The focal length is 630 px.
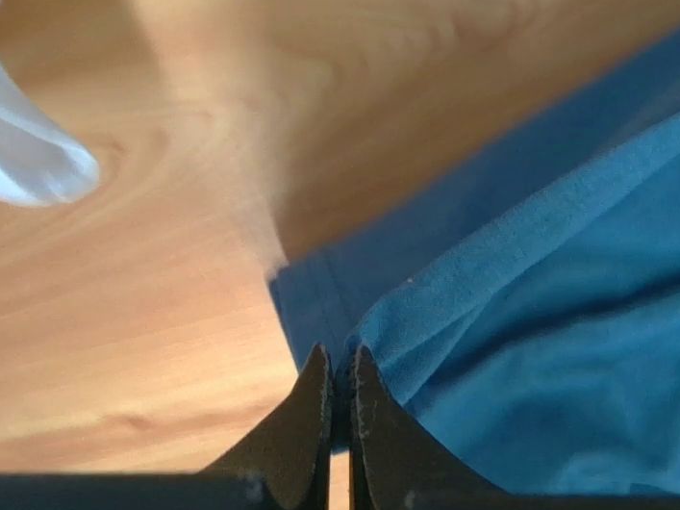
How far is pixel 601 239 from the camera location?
0.795ft

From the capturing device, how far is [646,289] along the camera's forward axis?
25.2cm

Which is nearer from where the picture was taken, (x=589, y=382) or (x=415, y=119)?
(x=415, y=119)

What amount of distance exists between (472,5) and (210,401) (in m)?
0.192

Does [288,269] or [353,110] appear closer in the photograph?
[353,110]

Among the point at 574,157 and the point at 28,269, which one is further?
the point at 28,269

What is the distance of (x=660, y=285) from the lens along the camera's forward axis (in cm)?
25.1

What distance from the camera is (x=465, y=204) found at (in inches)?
9.08

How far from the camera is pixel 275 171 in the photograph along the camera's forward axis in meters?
0.238

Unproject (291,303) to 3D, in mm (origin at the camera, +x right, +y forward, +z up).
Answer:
(-19, 247, -19)

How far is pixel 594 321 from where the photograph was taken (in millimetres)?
251

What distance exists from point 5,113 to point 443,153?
14.8 centimetres

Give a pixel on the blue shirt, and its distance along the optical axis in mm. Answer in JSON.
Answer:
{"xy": [662, 290], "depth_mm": 252}

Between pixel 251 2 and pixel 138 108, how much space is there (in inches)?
2.18

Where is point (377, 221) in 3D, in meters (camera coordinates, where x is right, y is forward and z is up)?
(0.015, 0.244, 0.013)

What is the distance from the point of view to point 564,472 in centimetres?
26.5

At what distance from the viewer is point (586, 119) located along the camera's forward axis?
8.79 inches

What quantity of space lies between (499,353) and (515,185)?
7.2cm
